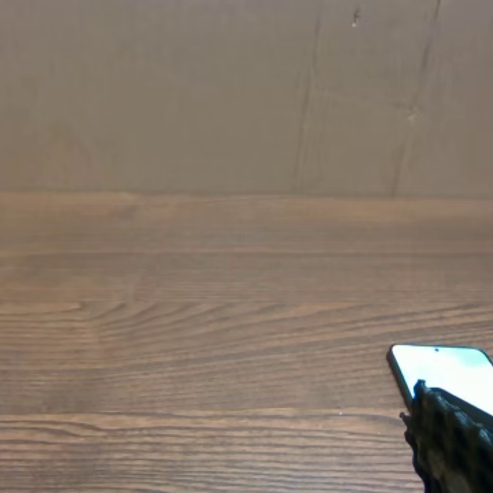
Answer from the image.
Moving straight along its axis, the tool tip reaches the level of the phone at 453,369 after 18.5 cm.
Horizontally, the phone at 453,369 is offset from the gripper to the right.
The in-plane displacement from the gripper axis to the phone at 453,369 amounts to 18.7 cm to the right and 15.4 cm down.
